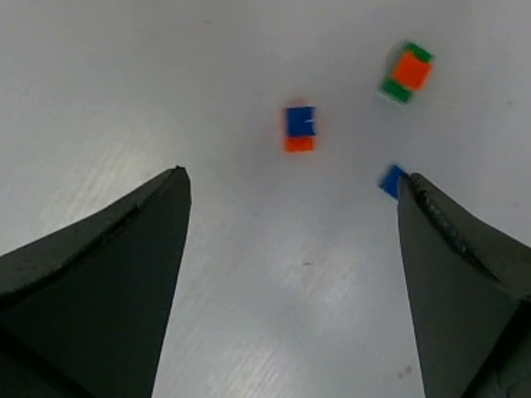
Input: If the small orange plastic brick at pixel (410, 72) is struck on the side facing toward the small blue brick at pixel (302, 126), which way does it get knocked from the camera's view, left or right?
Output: Right
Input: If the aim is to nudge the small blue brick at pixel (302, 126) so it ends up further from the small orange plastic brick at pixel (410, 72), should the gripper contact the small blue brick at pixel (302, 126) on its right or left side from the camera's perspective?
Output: Right
